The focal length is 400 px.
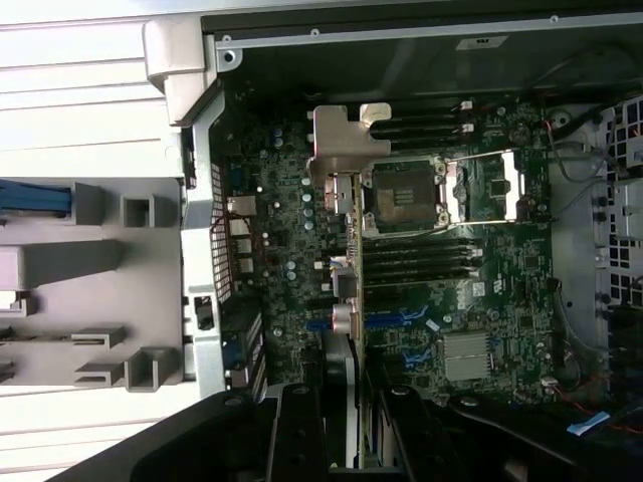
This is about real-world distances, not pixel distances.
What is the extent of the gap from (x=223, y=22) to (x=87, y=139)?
0.798 ft

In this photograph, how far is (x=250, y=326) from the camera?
1.013 ft

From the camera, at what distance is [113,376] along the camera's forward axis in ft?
1.220

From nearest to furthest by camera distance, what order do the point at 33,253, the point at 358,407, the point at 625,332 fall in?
the point at 358,407, the point at 33,253, the point at 625,332

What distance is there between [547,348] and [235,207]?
0.329 metres

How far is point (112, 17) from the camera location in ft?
1.242

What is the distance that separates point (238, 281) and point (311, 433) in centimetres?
27.7

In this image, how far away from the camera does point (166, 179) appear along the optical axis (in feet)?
1.264

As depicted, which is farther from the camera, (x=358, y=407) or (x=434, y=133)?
(x=434, y=133)

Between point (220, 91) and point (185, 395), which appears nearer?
point (220, 91)

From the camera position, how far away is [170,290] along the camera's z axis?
39.0 centimetres

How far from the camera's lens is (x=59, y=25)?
37.9 cm

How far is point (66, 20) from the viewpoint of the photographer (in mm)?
379

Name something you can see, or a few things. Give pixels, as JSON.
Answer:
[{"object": "gpu", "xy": [352, 282]}]

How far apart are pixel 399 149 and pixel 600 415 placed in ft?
0.905

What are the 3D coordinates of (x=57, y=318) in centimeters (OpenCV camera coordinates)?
(-26.1, 7.2, 38.9)

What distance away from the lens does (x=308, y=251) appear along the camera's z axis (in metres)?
0.376

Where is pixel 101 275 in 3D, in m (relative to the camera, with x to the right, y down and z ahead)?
(-0.215, 0.029, 0.387)
